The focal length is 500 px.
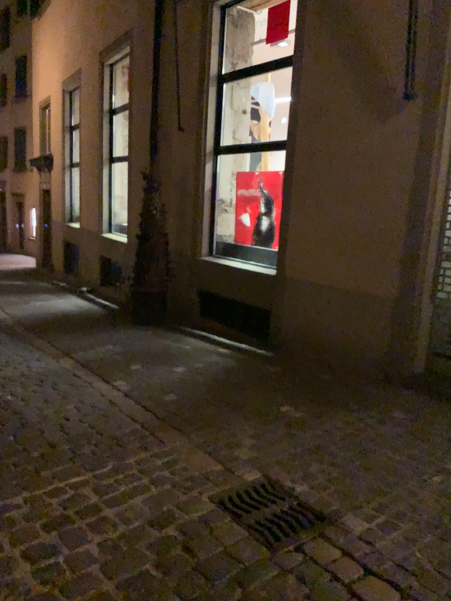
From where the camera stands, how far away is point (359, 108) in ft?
14.2

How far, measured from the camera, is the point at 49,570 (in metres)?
2.00

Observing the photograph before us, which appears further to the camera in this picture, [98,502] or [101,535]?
[98,502]

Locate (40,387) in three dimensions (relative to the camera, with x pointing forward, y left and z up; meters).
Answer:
(4.03, 1.48, -0.75)

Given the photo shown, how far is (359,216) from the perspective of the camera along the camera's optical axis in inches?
174

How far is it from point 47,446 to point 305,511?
5.18ft

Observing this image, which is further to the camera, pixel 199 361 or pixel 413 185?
pixel 199 361

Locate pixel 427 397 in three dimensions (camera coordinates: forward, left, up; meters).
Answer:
(3.87, -1.56, -0.79)

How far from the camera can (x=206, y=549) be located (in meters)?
2.17

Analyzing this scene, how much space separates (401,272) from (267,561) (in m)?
2.72

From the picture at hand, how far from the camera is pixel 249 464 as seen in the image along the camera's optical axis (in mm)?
2924

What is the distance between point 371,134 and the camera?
4266 millimetres

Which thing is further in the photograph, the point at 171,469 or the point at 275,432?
the point at 275,432

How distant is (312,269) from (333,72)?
5.93 feet

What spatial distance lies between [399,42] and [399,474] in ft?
10.7

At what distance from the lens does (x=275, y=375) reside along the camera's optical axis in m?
4.47

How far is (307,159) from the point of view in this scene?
16.0ft

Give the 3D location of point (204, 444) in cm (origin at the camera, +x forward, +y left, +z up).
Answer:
(318, 13, -95)

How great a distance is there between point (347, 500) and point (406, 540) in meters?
0.37

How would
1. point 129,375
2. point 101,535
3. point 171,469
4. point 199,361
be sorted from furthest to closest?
point 199,361
point 129,375
point 171,469
point 101,535

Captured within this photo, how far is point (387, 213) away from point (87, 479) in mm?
3084

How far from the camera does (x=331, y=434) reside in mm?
3287

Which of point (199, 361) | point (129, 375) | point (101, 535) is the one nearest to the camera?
point (101, 535)
